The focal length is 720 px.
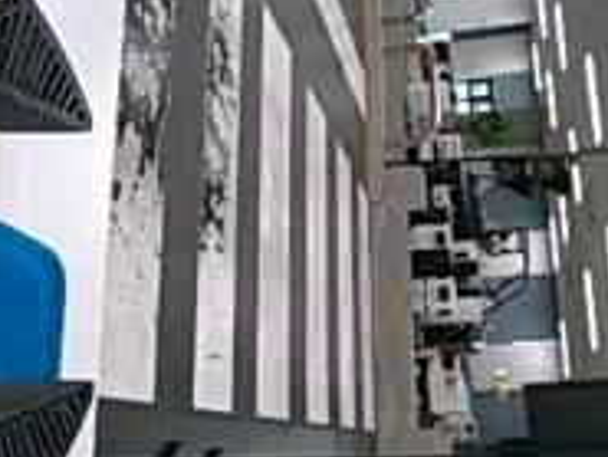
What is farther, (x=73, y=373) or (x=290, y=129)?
(x=290, y=129)

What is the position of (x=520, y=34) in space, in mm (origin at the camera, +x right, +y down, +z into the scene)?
(2181, -1946, 7154)

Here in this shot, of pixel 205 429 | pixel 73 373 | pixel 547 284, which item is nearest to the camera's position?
pixel 73 373

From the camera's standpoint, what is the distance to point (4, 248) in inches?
16.89

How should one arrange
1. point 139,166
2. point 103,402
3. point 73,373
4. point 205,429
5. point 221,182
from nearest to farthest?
1. point 73,373
2. point 103,402
3. point 139,166
4. point 205,429
5. point 221,182

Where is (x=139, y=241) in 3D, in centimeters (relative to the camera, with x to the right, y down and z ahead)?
(-53.6, 4.5, 235.4)

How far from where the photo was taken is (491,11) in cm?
723.7

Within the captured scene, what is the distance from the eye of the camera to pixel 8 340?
1.480ft

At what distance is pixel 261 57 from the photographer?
3.806 m

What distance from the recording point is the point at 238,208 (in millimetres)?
3286

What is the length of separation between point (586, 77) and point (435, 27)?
1.631m

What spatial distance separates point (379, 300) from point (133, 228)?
4.548 meters

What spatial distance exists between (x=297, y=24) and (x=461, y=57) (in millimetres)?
3201

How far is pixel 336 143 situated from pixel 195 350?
3072 mm

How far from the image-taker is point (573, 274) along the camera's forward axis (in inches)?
266.93

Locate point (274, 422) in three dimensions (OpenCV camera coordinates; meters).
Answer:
(-0.145, 0.966, 3.525)

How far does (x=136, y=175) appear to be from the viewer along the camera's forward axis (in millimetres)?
2378

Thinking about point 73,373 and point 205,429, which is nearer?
point 73,373

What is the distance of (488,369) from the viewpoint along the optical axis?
23.790 feet

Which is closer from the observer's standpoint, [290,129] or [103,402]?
[103,402]

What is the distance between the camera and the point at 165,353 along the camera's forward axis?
2476 millimetres

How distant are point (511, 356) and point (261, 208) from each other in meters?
4.504

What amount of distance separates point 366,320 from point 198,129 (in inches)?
139.32
